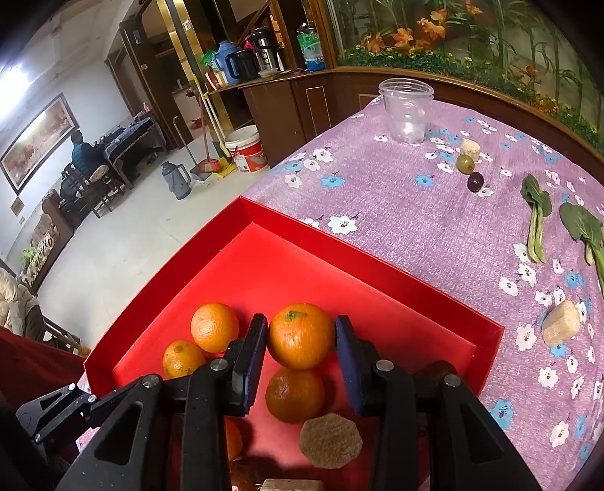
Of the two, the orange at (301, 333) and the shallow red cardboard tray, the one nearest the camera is the orange.
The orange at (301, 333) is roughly 3.4 cm across.
